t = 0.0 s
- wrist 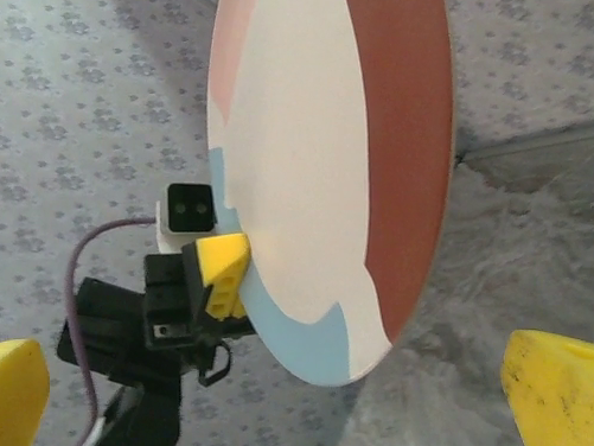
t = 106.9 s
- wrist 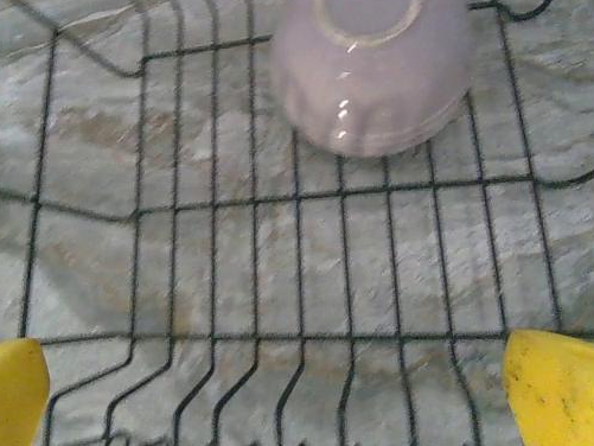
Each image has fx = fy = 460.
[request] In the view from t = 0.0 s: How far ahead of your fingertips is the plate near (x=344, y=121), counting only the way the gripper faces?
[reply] The forward offset of the plate near (x=344, y=121) from the gripper's fingertips along the approach axis is 117 millimetres.
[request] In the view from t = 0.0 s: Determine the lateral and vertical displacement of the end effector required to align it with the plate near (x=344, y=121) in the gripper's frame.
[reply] The in-plane displacement between the gripper axis and the plate near (x=344, y=121) amounts to 31 millimetres to the right and 12 millimetres up.
